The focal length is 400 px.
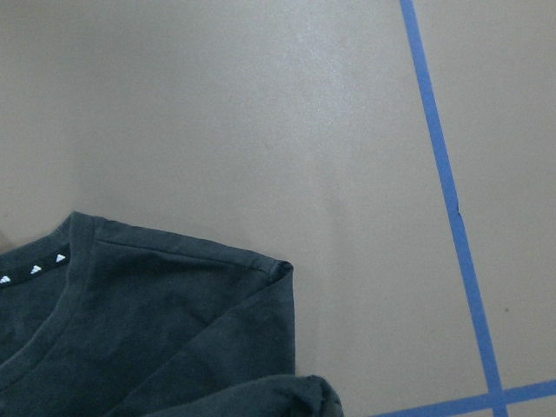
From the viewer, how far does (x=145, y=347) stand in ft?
0.91

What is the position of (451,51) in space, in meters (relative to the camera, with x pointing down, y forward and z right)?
(-0.122, 0.315, 0.135)

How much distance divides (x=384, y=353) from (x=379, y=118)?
0.562ft

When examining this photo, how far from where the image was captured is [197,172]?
30.0 cm

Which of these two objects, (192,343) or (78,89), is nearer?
(192,343)

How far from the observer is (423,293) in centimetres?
28.6

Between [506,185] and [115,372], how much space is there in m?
0.31

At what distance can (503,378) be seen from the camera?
278 millimetres

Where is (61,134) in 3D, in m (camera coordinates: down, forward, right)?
(-0.055, 0.303, -0.165)

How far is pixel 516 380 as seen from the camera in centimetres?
27.7

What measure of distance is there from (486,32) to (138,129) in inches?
11.14

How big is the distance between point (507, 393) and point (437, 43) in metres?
0.26

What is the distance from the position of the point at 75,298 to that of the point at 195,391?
0.347 feet

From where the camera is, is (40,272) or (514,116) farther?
(514,116)

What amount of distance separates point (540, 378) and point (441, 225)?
124mm

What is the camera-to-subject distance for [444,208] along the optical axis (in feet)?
0.97

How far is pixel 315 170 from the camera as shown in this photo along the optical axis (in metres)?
0.30

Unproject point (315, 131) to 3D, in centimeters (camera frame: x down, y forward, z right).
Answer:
(-5.7, 30.4, 2.8)

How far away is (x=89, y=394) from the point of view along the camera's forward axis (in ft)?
0.89

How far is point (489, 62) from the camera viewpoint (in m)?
0.31
